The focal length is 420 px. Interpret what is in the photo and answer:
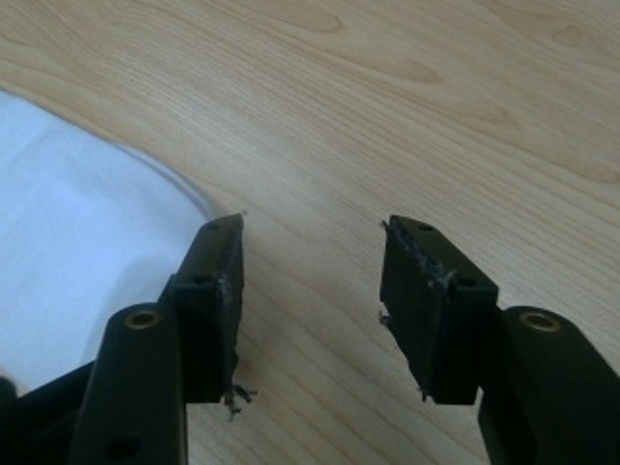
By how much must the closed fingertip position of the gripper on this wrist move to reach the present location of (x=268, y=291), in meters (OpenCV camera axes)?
(-0.014, 0.015, 0.041)

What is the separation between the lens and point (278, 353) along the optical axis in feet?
0.483

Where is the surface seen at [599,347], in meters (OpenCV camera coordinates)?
(0.104, 0.041, 0.160)

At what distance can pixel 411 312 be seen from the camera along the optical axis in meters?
0.089

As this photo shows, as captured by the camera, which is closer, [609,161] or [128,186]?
[128,186]

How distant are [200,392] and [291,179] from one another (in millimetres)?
106

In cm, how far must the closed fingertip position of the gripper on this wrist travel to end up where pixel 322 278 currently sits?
4.7

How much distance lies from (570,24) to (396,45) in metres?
0.086

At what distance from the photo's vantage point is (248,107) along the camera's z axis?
0.179 metres

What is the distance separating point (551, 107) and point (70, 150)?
206mm

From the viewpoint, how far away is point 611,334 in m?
0.162

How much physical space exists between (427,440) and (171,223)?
11.8 cm

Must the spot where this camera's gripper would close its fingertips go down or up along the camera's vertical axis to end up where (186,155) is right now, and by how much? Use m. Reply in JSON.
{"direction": "up", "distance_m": 0.038}

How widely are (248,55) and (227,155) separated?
5.2cm

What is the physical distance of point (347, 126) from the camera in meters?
0.180

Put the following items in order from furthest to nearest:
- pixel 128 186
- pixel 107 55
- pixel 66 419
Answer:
1. pixel 107 55
2. pixel 128 186
3. pixel 66 419

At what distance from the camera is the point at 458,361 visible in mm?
78

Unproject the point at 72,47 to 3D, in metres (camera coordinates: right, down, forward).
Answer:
(-0.107, -0.084, 0.180)

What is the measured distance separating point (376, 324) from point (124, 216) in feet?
0.337

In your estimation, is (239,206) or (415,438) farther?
(239,206)

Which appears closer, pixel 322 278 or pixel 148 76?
pixel 322 278

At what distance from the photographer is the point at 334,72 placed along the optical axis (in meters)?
0.189

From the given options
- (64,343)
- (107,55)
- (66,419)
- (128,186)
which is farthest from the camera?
(107,55)

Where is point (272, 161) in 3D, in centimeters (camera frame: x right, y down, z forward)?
(-1.6, -2.9, 17.1)

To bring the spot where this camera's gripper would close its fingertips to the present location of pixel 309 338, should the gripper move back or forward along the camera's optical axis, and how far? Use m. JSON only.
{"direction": "forward", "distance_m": 0.038}

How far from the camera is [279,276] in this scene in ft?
0.513

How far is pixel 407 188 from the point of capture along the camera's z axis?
0.570ft
